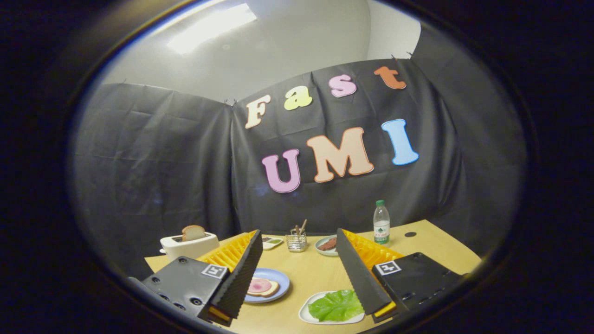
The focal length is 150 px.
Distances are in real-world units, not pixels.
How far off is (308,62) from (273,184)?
1.280m

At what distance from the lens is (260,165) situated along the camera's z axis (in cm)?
116.9

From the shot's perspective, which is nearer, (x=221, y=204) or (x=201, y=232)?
(x=201, y=232)

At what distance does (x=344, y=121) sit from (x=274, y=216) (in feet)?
3.021

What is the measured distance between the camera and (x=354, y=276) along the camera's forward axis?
8.0 centimetres

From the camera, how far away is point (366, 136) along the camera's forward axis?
858 millimetres

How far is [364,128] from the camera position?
86.3 cm

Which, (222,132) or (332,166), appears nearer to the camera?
(332,166)

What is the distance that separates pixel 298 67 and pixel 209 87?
1.013m

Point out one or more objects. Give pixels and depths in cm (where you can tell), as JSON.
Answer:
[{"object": "white tray", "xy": [306, 314]}, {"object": "leafy greens", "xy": [335, 306]}, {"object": "green-capped bottle", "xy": [381, 222], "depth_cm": 47.6}, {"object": "pale wooden bench", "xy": [315, 273], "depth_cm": 40.8}, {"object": "white toaster", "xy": [188, 246], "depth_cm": 31.7}, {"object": "blue plate", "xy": [277, 278], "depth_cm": 36.5}]

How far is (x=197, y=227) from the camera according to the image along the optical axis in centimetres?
40.4

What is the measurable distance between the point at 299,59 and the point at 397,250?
5.622 ft

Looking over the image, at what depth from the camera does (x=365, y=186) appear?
33.30 inches

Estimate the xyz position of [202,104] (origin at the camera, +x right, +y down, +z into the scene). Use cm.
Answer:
(-92.7, -73.9, 105.8)

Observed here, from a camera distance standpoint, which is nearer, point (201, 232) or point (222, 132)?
point (201, 232)

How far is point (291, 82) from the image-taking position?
110.8cm

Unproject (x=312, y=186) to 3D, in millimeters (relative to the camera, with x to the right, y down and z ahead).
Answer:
(75, 103, 984)

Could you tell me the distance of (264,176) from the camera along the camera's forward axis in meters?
1.144
